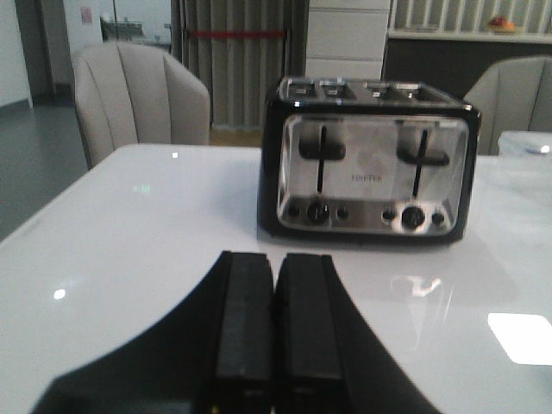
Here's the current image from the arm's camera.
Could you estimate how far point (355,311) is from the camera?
9.0 cm.
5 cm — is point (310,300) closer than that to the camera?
No.
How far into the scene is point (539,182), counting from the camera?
72.7 cm or so.
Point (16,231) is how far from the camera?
Estimated at 55.4 cm.
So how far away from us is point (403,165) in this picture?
Estimated at 50.3 cm.
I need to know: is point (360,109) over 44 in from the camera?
No.
